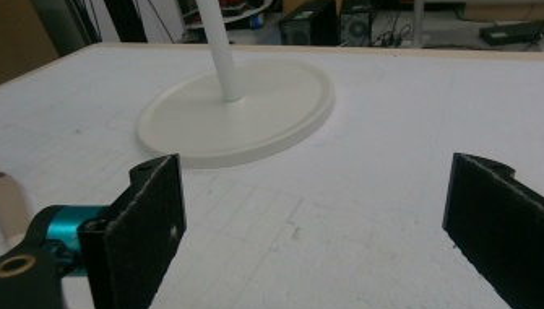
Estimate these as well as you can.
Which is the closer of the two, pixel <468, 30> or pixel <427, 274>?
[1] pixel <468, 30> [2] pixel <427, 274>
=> 2
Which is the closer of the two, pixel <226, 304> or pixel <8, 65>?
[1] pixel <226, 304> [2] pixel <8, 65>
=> 1
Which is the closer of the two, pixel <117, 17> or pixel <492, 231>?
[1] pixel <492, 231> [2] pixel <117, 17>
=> 1
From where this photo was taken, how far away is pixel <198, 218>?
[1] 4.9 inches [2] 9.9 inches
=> 2
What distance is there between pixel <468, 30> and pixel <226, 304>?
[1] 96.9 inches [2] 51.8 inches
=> 1
